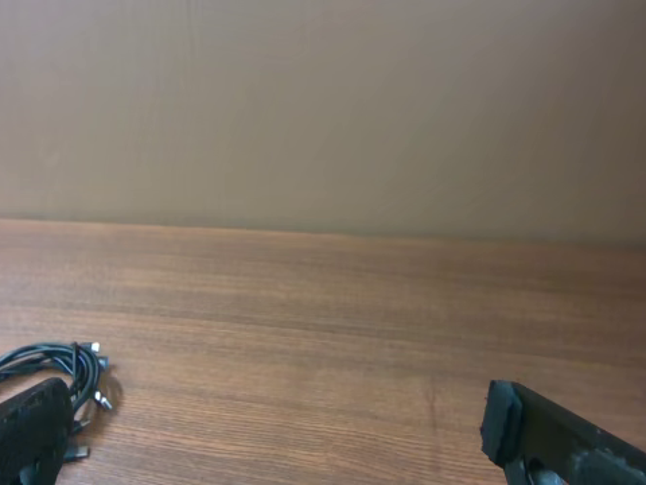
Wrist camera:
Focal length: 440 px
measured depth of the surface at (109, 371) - 36.3 cm
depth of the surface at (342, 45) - 54.3 cm
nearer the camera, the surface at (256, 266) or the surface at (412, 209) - The surface at (256, 266)
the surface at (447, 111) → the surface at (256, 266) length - 31.2 cm
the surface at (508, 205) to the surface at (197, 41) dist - 46.9 cm
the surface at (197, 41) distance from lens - 55.1 cm
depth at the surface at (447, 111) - 57.0 cm
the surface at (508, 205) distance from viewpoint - 61.6 cm
